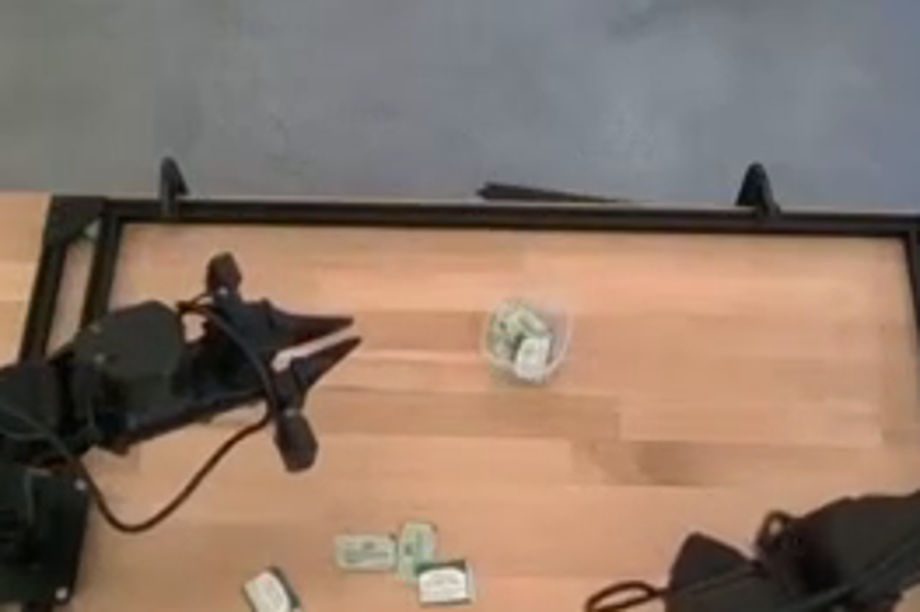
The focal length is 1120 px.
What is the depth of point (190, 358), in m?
0.86
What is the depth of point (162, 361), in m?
0.77
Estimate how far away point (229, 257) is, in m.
0.89
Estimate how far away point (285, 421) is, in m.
0.86
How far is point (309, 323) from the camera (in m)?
0.91
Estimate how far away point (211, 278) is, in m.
0.89
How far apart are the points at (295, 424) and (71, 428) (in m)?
0.16
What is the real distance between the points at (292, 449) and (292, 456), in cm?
0.5
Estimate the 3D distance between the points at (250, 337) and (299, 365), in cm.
6.9
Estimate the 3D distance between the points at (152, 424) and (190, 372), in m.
0.05
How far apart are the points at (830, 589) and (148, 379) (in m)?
0.48
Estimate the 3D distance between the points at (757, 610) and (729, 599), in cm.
2.0
